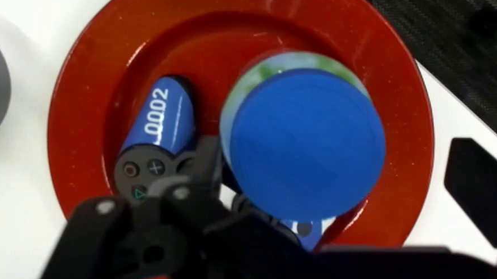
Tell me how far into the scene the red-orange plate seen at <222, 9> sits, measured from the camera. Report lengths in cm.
27.0 centimetres

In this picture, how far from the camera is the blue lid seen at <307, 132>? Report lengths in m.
0.155 metres

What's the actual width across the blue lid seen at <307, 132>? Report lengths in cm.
5.8 centimetres

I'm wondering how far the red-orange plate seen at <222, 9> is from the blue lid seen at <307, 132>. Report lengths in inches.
5.6 inches

